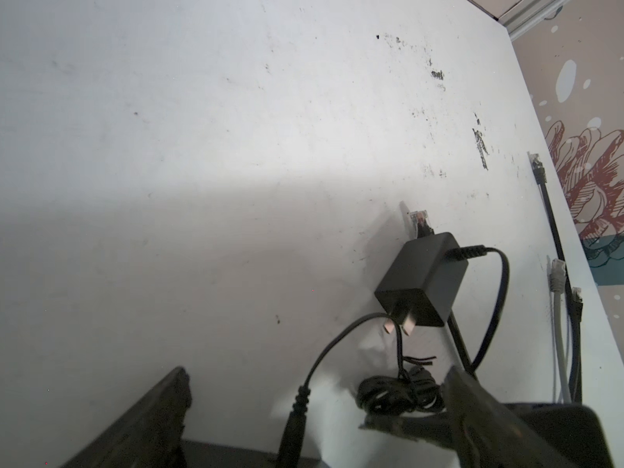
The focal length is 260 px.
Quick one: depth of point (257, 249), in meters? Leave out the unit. 0.125
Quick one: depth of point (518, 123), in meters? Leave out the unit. 0.399
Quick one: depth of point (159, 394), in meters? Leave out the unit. 0.080
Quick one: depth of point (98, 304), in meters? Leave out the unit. 0.090
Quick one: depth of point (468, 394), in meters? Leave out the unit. 0.082
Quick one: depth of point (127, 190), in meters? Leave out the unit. 0.101
